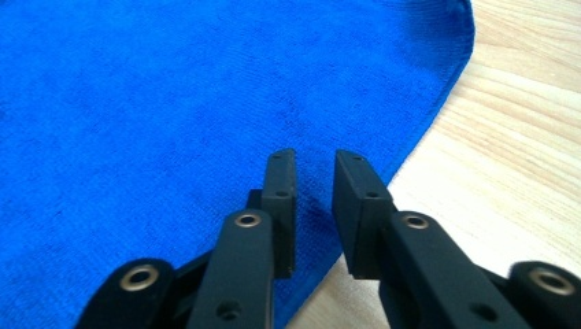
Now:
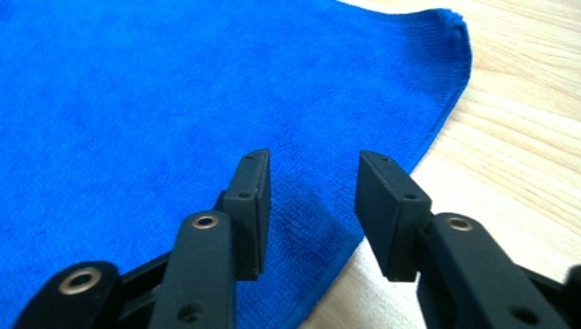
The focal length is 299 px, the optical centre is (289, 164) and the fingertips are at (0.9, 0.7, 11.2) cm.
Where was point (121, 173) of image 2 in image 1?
[131, 154]
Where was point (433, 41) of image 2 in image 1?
[435, 16]
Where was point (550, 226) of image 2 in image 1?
[549, 195]
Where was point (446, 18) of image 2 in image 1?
out of view
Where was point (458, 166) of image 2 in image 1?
[460, 140]
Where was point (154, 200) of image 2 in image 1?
[165, 180]
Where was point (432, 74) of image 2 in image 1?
[434, 49]
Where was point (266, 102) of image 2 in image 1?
[271, 80]
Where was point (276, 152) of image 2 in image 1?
[283, 130]
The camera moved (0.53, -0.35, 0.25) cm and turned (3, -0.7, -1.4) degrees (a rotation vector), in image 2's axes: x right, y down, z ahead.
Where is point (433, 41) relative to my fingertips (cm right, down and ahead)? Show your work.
In image 1: (435, 16)
Lens distortion: small
Without the rotation = (435, 16) rotated by (-3, 0.7, 1.4) degrees = (439, 38)
Parallax in x = 439 - 433 = 6 px, too small to triangulate
Depth ~ 17.1 cm
Right of the camera = (x - centre x) * depth / focal length = (433 - 289) * 17.1 / 299 = 8.2 cm
Down from the camera = (y - centre y) * depth / focal length = (41 - 164) * 17.1 / 299 = -7.0 cm
Offset = (right, down, depth) - fingertips = (8.2, -7.0, 17.1) - (0.9, 0.7, 11.2) = (7.3, -7.7, 5.9) cm
Would the fingertips close on that exact spot? no
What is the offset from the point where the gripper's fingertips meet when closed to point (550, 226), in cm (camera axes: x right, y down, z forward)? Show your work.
In image 1: (549, 195)
Lens distortion: small
Without the rotation = (549, 195) rotated by (-3, 0.7, 1.4) degrees = (556, 218)
Parallax in y = 218 - 226 = -8 px, too small to triangulate
Depth ~ 12.6 cm
Right of the camera = (x - centre x) * depth / focal length = (550 - 289) * 12.6 / 299 = 11.0 cm
Down from the camera = (y - centre y) * depth / focal length = (226 - 164) * 12.6 / 299 = 2.6 cm
Offset = (right, down, depth) - fingertips = (11.0, 2.6, 12.6) - (0.9, 0.7, 11.2) = (10.1, 1.9, 1.4) cm
Would the fingertips close on that exact spot? no
